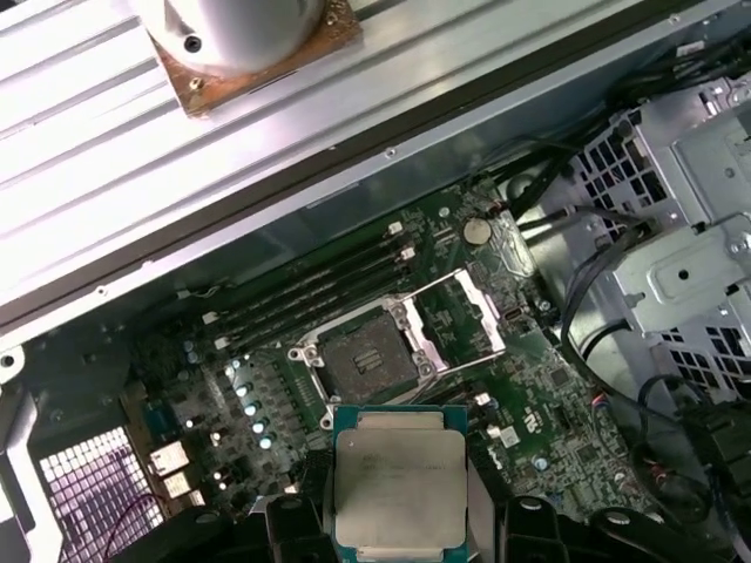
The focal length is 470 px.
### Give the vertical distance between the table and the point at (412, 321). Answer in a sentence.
Its height is 2.3 centimetres.

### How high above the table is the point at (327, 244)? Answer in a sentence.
Its height is 1.8 centimetres.

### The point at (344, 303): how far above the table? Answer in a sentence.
It's 1.8 centimetres up.

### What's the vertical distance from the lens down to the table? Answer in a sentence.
The camera is at 36.1 centimetres.

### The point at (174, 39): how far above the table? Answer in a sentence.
It's 3.3 centimetres up.

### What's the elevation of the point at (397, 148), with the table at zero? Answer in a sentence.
Its height is 16.7 centimetres.

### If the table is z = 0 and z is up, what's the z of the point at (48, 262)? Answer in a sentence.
It's 0.0 centimetres up.

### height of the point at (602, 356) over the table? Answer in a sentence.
Its height is 0.0 centimetres.

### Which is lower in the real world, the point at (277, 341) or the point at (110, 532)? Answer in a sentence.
It's the point at (277, 341).

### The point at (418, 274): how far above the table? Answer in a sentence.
Its height is 1.6 centimetres.

